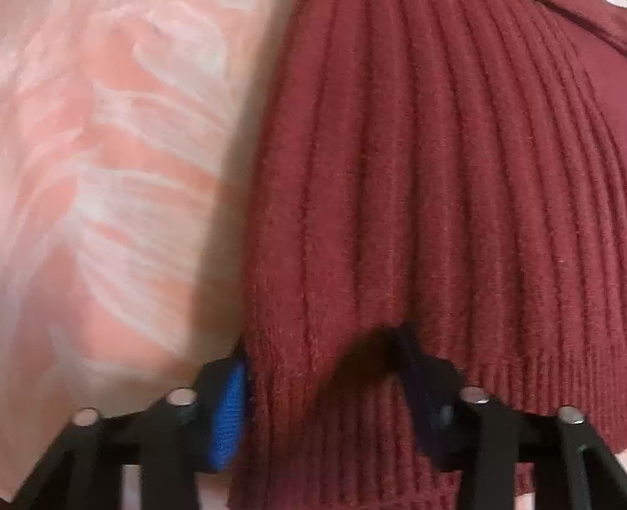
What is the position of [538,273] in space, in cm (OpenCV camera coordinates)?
(9.4, 0.9, 12.0)

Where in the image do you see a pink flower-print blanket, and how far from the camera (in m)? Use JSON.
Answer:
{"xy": [77, 142], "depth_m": 0.127}

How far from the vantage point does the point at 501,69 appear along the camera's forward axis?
0.15 m

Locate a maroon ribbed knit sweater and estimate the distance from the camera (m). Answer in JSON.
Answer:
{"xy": [466, 171], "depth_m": 0.131}

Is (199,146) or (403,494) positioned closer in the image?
(403,494)

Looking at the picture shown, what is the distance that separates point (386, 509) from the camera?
0.299ft

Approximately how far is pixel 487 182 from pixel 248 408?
12.7 centimetres

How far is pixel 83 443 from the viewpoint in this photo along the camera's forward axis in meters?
0.06

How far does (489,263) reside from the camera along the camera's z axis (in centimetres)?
12.1

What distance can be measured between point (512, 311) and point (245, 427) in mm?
106

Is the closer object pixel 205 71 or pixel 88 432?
pixel 88 432

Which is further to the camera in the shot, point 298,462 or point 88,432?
point 298,462

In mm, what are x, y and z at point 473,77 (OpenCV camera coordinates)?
(83, -92, 146)

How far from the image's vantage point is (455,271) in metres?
0.12

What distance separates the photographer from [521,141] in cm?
13.9

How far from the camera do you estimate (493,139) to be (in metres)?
0.14

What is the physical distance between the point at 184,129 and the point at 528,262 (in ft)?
0.52

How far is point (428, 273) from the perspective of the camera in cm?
11.9

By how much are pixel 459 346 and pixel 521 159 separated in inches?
3.67
